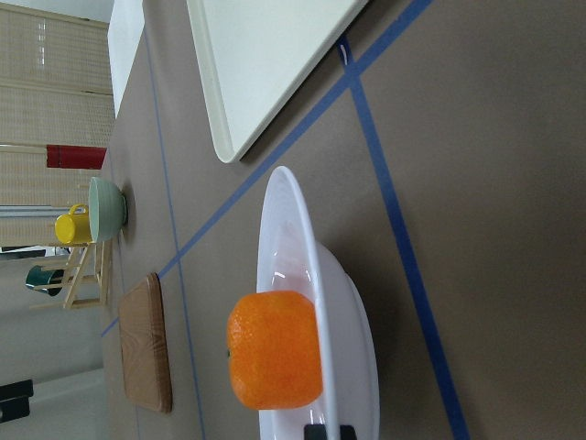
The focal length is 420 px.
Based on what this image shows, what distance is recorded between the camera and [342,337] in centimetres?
16.0

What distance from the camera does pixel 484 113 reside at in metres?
0.192

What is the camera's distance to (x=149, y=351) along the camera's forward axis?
681mm

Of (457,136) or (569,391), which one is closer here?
(569,391)

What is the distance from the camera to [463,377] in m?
0.202

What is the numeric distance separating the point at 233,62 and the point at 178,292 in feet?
1.083

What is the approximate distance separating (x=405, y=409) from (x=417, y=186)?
0.122 meters

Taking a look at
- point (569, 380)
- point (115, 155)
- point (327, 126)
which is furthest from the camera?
point (115, 155)

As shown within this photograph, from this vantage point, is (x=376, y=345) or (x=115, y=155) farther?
(x=115, y=155)

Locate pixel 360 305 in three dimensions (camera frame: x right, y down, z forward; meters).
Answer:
(0.029, 0.039, 0.189)

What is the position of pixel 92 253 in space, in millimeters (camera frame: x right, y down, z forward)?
(-508, 88, 1070)

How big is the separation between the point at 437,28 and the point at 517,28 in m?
0.044

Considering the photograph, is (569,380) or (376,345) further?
(376,345)

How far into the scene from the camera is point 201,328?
51.4 cm

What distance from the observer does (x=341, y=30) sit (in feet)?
0.852

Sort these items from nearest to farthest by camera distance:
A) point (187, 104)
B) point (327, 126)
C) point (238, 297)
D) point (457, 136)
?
point (457, 136)
point (327, 126)
point (238, 297)
point (187, 104)

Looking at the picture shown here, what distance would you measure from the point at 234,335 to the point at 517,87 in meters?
0.172

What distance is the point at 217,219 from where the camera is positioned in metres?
0.460

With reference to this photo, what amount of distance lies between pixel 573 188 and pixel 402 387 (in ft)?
0.444

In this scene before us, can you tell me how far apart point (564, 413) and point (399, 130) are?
15.1 centimetres

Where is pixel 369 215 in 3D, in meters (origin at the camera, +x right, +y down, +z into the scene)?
(0.046, -0.002, 0.256)

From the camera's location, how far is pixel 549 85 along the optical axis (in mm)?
168

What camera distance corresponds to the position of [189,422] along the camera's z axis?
0.568 meters
